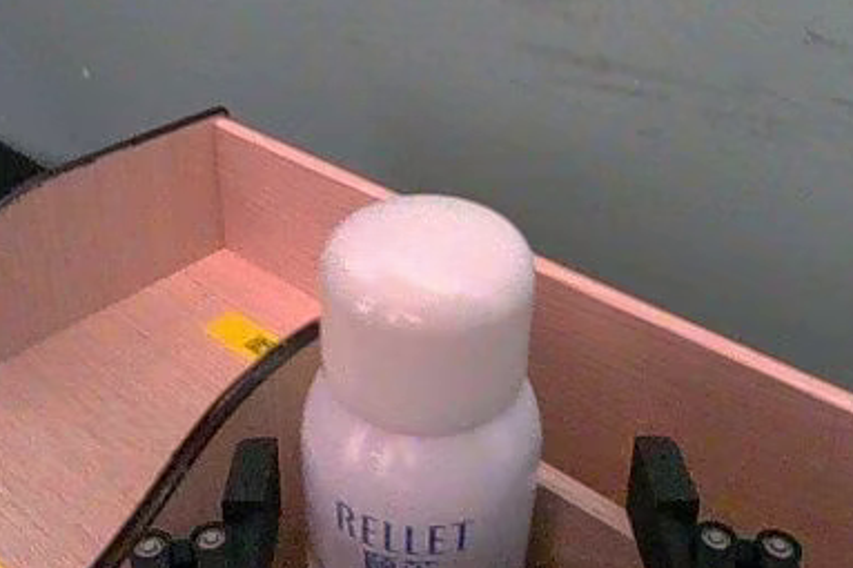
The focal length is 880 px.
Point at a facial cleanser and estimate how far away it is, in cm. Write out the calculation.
Location: (422, 477)
Endpoints: (302, 430), (540, 418)
Size in pixels = √((540 - 302)² + (430 - 418)²) = 238 px
True size ≈ 4.2 cm
Depth = focal length · true size / size in pixels = 880 · 4.2 / 238 = 15.5 cm
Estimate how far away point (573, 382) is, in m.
0.24
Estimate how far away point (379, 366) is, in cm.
13.6
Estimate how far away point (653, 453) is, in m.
0.15
